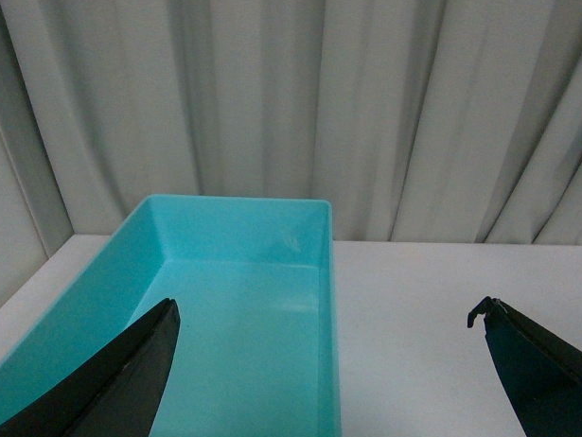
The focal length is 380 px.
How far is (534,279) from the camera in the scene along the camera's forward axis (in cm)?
51.5

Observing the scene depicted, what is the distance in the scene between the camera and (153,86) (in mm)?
456

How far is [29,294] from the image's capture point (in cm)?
48.6

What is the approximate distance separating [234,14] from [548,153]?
423mm

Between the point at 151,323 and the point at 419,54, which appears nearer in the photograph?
the point at 151,323

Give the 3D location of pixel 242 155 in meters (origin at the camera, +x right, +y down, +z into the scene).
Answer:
(-0.065, -0.085, 0.512)

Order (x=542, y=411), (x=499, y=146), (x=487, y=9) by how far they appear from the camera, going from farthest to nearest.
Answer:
(x=499, y=146) > (x=487, y=9) > (x=542, y=411)

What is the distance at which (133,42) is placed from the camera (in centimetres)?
42.9

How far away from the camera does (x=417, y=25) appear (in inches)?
16.57

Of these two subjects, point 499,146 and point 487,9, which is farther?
point 499,146

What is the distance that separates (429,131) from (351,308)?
0.787 ft

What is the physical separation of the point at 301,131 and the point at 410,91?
0.142 m

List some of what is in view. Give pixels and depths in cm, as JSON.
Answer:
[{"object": "pleated grey curtain", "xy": [366, 103], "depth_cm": 46.2}]

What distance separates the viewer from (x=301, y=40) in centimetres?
43.3

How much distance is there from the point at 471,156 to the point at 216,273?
1.217 feet

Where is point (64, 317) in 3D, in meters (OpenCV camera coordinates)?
(-0.199, 0.087, 0.329)

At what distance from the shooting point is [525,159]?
505 millimetres

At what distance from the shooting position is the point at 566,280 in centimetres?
51.3
